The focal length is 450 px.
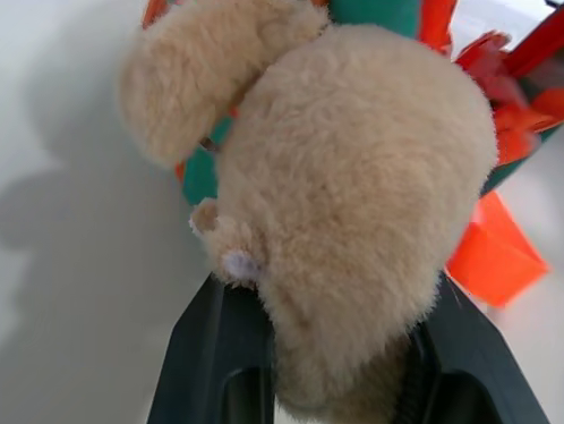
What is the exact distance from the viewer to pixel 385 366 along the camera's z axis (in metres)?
0.066

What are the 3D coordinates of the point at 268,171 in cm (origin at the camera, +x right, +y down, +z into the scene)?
(-0.2, -0.6, 6.9)

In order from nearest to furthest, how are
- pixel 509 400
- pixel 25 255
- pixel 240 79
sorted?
pixel 509 400 → pixel 240 79 → pixel 25 255

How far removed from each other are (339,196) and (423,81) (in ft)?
0.078

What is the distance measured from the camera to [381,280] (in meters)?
0.063

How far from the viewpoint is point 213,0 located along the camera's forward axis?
78 mm

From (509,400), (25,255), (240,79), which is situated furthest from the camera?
(25,255)

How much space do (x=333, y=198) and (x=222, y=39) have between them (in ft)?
0.117

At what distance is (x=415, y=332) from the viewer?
0.064 m

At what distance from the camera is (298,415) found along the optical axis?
2.76 inches

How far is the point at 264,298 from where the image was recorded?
6.7 centimetres

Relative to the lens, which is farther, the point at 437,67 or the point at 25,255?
the point at 25,255

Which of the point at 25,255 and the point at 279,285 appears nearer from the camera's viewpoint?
the point at 279,285

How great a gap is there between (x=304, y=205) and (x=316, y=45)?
2.9 centimetres

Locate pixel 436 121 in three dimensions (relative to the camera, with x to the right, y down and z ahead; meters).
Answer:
(0.023, -0.014, 0.067)

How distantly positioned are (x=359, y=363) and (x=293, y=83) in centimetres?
4.5

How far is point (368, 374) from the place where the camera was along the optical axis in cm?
6.6

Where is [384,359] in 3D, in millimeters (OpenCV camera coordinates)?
(15, 22, 65)

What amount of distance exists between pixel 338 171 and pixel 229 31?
0.110 ft

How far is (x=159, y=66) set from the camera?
7.4 centimetres

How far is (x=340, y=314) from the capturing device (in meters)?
0.063
